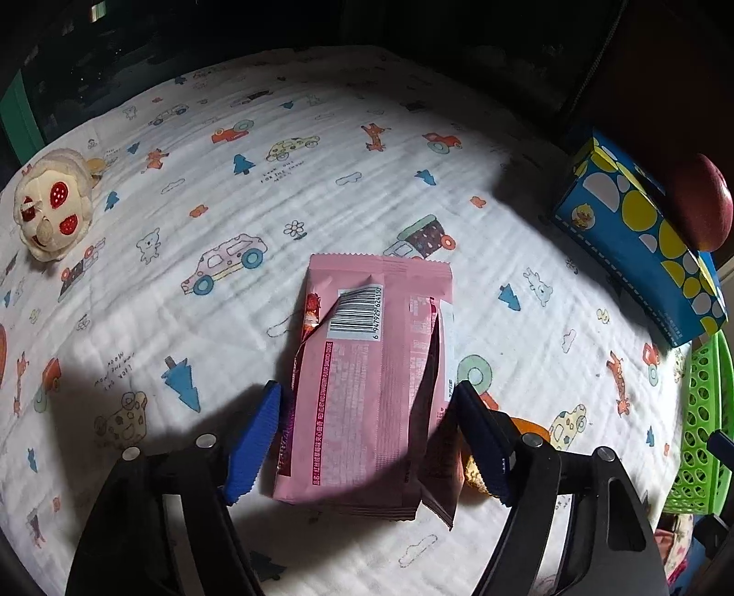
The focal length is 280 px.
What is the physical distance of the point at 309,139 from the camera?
20.5 centimetres

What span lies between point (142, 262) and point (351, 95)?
11.03 inches

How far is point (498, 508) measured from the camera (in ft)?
0.35

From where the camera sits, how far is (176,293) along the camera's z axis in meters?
0.13

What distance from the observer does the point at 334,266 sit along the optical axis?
14.7cm

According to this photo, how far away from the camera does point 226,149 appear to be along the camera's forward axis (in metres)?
0.19

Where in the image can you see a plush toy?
[50,206]

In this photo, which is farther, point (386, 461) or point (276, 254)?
point (276, 254)

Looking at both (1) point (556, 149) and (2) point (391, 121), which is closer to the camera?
(2) point (391, 121)

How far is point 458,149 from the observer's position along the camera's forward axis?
226 millimetres

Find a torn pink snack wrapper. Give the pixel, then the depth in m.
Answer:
(367, 366), 0.112 m

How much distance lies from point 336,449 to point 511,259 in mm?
160

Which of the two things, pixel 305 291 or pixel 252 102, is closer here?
pixel 305 291

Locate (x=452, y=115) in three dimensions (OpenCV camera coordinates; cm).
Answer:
(10.2, -23.3, 26.5)

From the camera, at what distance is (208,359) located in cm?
12.1

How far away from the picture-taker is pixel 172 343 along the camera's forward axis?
121 mm

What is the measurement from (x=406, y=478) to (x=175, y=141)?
0.33 m

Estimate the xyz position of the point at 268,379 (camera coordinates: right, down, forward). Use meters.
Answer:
(-0.045, 0.031, 0.122)

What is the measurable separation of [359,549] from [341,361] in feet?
0.29
